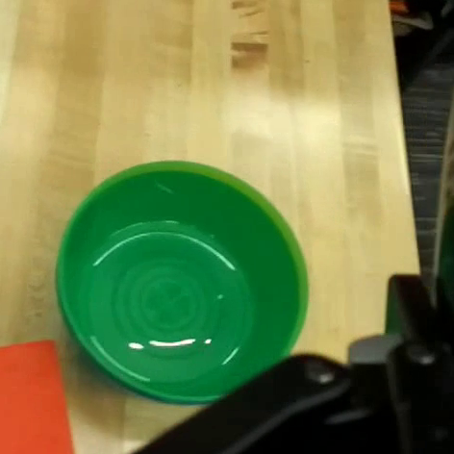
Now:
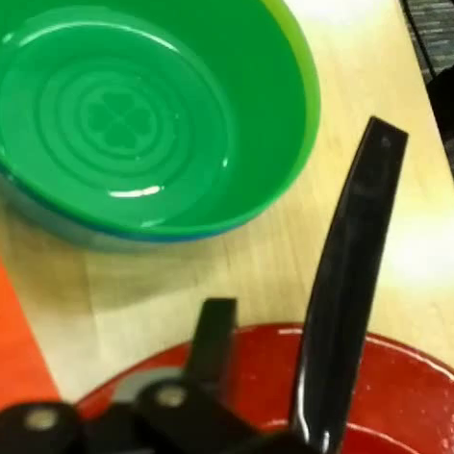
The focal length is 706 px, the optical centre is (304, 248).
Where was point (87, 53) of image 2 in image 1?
[156, 254]
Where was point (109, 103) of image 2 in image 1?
[165, 290]
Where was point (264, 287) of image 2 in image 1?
hidden
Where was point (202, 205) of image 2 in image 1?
[216, 372]
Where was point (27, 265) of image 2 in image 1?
[86, 398]
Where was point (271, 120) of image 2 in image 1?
[275, 318]
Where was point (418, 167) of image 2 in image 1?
hidden
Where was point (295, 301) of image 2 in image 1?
hidden
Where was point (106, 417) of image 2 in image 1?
on the gripper
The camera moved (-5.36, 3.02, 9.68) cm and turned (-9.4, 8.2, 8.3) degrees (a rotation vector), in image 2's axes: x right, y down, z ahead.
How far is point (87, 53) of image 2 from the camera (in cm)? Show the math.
Match in image 1: (156, 254)
Lens distortion: small
Without the rotation = (156, 254) rotated by (9.4, -8.2, -8.3) degrees = (39, 165)
Disparity in y = 165 - 53 = 112 px
Pixels from centre = 165 - 248 = -83 px
Depth = (focal length * move down - pixels from centre * move ahead) / disparity = (706 * 3.02 - (-83) * 9.68) / 112 = (2132.12 - (-803.44)) / 112 = 2935.56 / 112 = 26.2 cm
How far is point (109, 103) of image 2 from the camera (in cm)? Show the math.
Match in image 1: (165, 290)
Lens distortion: small
Without the rotation = (165, 290) rotated by (9.4, -8.2, -8.3) degrees = (56, 201)
Disparity in y = 201 - 103 = 98 px
Pixels from centre = 201 - 248 = -47 px
Depth = (focal length * move down - pixels from centre * move ahead) / disparity = (706 * 3.02 - (-47) * 9.68) / 98 = (2132.12 - (-454.96)) / 98 = 2587.08 / 98 = 26.4 cm
